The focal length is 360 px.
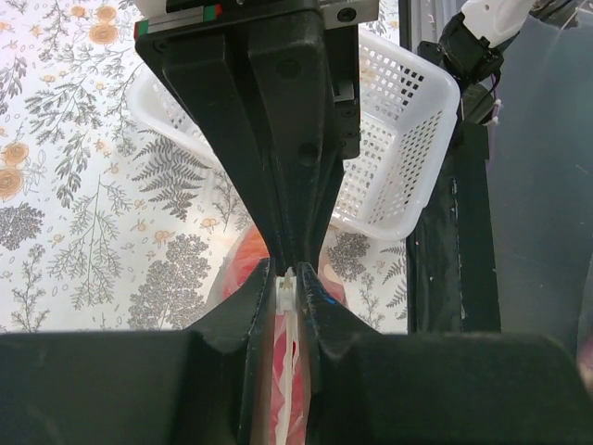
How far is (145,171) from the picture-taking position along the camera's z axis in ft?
1.562

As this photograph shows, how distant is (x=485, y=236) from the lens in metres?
0.521

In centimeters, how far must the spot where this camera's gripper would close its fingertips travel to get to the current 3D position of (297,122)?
5.9

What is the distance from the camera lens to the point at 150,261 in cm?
43.9

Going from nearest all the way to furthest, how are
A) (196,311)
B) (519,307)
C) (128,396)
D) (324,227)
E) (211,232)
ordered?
(128,396) → (324,227) → (196,311) → (211,232) → (519,307)

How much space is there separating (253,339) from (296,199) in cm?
7.8

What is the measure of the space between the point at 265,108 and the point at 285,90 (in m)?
0.010

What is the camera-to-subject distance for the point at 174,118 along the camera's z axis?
1.610 feet

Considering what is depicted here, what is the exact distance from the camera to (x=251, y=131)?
0.129m

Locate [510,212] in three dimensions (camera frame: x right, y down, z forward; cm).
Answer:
(33.5, -2.0, 54.4)

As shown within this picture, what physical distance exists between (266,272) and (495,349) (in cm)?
10.0

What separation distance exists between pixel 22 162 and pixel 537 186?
74.0cm

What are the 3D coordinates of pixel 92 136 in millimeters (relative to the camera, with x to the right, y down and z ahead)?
(-263, -119, 480)

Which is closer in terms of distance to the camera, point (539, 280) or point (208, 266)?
point (208, 266)

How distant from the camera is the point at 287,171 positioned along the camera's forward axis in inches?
5.45

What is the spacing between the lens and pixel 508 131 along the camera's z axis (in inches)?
23.51

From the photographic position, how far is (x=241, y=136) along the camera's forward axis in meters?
0.131

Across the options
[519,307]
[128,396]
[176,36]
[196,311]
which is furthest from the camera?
[519,307]

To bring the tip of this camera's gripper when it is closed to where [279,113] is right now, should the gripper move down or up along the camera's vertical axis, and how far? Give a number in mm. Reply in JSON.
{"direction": "up", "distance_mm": 56}

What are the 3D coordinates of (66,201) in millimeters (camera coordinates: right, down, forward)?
(-277, -30, 447)

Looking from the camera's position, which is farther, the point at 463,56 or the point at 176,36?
the point at 463,56

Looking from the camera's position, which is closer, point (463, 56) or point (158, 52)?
point (158, 52)

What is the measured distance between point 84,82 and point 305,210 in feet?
1.651

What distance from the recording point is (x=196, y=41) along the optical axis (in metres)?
0.110

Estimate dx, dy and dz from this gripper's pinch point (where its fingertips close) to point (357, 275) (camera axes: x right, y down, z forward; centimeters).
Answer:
(9.0, 4.7, 32.4)

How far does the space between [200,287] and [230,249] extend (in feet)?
0.193

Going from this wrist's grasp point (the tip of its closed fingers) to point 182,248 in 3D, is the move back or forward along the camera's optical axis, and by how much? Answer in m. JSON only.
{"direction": "forward", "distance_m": 0.301}
